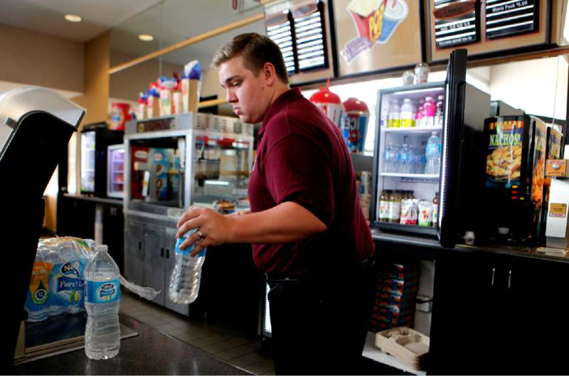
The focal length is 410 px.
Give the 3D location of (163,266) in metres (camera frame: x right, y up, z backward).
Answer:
(-1.25, -0.81, -4.25)

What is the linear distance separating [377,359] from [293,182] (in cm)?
227

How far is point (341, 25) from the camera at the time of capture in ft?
11.9

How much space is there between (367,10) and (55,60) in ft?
20.0

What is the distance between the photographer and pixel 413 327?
317 cm

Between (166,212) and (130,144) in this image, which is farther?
(130,144)

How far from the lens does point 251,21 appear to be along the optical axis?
445 centimetres

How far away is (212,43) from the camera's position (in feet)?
16.7

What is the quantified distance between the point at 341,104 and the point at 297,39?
0.99 metres

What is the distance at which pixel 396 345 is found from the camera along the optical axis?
2.78 metres

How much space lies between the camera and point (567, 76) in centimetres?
269

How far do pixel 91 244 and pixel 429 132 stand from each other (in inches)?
104

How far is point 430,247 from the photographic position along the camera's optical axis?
8.50 ft

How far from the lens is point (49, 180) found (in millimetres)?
785

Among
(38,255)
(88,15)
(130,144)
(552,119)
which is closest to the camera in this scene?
(38,255)

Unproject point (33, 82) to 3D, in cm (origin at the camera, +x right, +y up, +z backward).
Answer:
(-418, 176, -681)

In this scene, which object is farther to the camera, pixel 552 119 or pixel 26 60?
pixel 26 60

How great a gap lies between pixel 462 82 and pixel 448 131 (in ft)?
0.94

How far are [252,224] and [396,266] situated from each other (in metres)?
2.27

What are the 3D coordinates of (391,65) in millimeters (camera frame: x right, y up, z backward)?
(870, 1000, -3332)

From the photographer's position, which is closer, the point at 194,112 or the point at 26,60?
the point at 194,112

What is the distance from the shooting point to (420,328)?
313cm

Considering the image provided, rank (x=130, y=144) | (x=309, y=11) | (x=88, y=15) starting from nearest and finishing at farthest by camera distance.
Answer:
1. (x=309, y=11)
2. (x=130, y=144)
3. (x=88, y=15)
